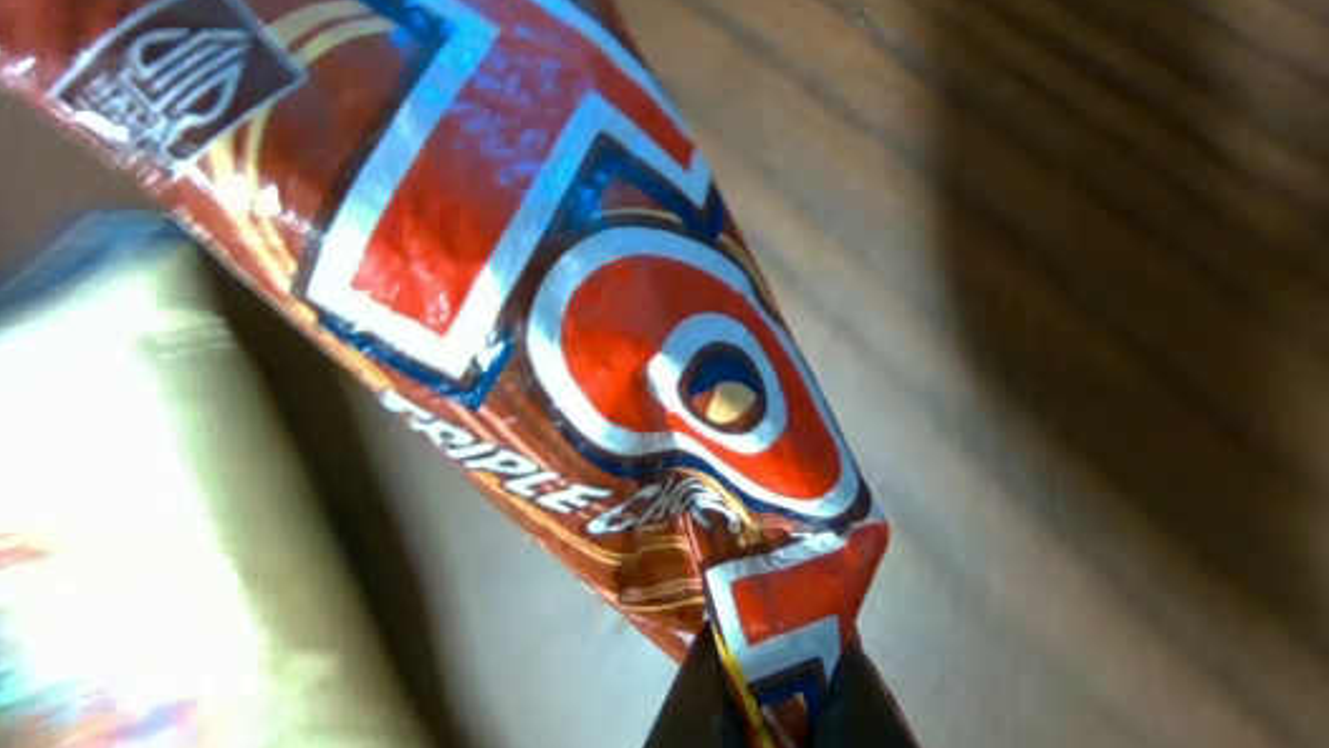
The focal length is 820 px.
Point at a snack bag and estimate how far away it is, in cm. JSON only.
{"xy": [390, 112], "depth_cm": 6.4}
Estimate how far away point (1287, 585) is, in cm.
12.7
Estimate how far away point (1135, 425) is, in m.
0.128
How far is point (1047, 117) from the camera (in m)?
0.122
